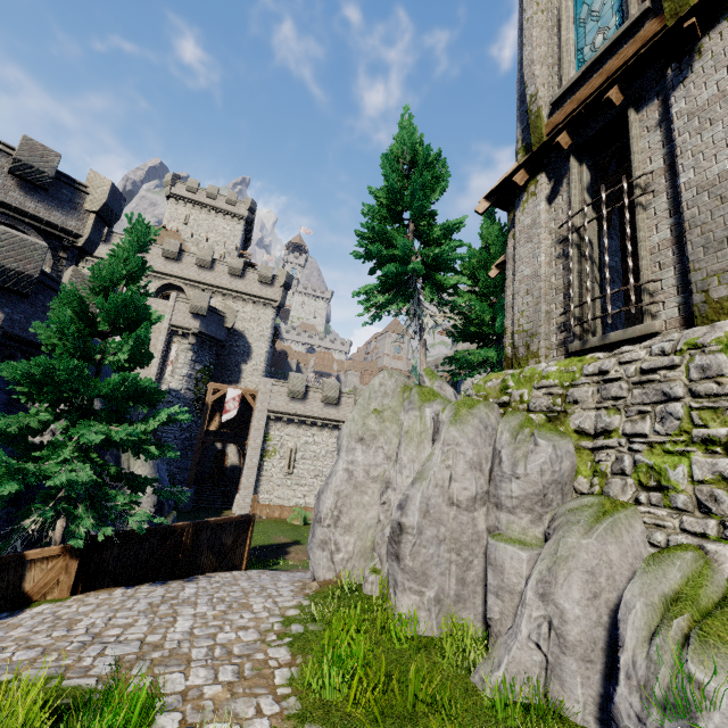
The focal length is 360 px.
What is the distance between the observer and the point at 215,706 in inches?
155

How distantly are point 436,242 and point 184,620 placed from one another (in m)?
14.4

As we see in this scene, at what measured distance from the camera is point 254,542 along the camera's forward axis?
68.9 ft

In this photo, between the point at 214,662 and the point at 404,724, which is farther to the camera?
the point at 214,662

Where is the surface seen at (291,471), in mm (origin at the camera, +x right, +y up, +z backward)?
(-5975, -8892, -30109)

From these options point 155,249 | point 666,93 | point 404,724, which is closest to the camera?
point 404,724

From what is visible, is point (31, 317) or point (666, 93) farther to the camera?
point (31, 317)

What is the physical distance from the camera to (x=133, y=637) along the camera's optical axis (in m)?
5.43

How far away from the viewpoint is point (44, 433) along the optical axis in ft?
40.3

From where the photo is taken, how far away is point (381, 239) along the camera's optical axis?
15.1 m

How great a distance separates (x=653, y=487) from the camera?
17.0 ft

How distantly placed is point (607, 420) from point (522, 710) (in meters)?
4.32

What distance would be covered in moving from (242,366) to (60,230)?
20.5 m

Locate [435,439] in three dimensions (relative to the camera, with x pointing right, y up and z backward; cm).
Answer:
(168, -179, -859)

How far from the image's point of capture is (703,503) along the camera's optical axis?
179 inches

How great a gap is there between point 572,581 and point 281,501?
27851 millimetres

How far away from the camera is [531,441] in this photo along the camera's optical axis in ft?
21.2

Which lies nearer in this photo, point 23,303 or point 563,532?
point 563,532

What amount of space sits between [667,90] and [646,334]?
4875 mm

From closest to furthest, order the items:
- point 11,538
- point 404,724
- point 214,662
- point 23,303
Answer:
point 404,724 → point 214,662 → point 11,538 → point 23,303

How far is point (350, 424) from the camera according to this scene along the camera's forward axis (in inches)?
437

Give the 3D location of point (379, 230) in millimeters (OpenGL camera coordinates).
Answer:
(620, 5396, -14695)

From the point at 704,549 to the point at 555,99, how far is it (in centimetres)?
1070
